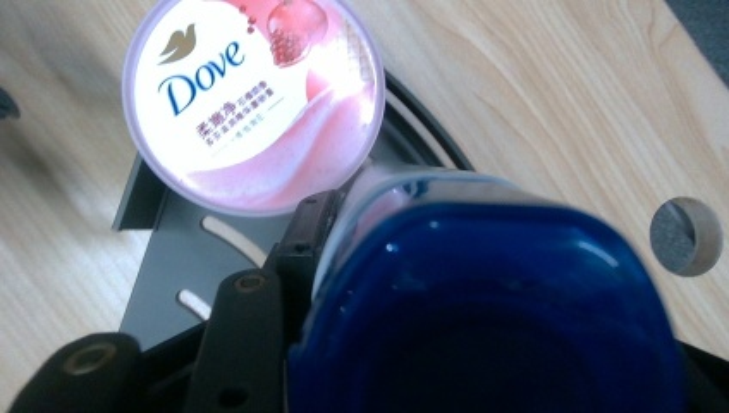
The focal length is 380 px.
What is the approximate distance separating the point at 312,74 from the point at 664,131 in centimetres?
23.1

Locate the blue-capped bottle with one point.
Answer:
(480,302)

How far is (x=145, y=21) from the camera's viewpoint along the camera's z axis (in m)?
0.138

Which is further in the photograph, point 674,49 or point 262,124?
point 674,49

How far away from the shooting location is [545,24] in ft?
0.762

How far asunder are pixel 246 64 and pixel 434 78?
122 mm

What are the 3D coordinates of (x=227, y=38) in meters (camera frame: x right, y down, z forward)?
(-0.051, -0.062, 0.139)

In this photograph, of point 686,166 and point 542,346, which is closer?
point 542,346

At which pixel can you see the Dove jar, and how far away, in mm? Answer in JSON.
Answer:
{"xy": [253, 98], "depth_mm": 139}

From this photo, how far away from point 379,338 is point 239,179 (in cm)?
9.0

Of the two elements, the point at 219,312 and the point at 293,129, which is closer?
the point at 219,312

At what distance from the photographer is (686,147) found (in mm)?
237

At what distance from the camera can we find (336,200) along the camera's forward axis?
0.448 feet

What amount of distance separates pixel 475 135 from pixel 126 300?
0.706 ft

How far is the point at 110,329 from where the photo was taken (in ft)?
0.639

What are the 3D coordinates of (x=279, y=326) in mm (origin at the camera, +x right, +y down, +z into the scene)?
(-14, 20, 63)

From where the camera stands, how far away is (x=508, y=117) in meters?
0.226

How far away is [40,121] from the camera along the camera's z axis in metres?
0.198

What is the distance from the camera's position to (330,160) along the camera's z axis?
0.141 metres
